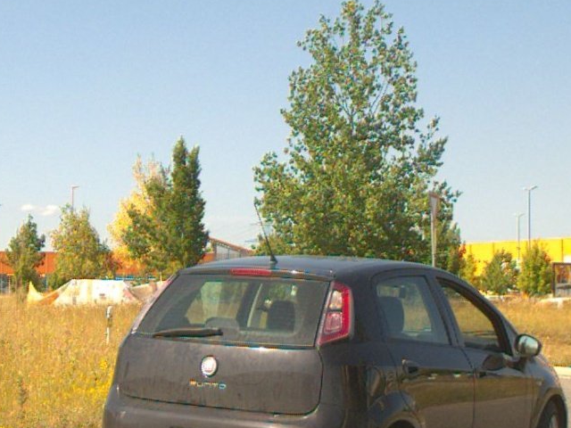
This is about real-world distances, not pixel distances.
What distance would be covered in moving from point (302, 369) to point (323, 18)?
44.2m

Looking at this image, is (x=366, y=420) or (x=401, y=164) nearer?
(x=366, y=420)

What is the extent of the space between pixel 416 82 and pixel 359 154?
3485mm

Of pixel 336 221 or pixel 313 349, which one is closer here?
pixel 313 349

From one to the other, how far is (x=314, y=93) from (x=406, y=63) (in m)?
3.28

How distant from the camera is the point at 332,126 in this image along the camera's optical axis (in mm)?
50872

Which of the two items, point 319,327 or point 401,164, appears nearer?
point 319,327

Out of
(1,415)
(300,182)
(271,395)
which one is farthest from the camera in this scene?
(300,182)

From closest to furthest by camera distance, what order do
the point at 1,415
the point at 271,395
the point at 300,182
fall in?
1. the point at 271,395
2. the point at 1,415
3. the point at 300,182

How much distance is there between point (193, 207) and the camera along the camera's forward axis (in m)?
56.5

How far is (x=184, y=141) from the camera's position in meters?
56.6

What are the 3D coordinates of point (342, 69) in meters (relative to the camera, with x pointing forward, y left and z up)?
(48.54, -1.87, 4.61)

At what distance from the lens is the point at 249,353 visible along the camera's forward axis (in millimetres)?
7090

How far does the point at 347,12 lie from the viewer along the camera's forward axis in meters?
50.6

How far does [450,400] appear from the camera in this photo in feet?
26.2

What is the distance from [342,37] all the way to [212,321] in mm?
43597

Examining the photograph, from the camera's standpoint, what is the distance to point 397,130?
4956 centimetres

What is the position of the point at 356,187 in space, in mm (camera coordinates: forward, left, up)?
(49220, -2360, 841)

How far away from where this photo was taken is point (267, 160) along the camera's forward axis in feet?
167

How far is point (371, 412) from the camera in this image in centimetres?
718

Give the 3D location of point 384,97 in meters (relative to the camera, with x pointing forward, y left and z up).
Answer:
(49.97, -3.37, 3.81)

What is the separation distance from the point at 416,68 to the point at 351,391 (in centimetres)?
4328

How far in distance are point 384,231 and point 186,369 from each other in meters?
42.2
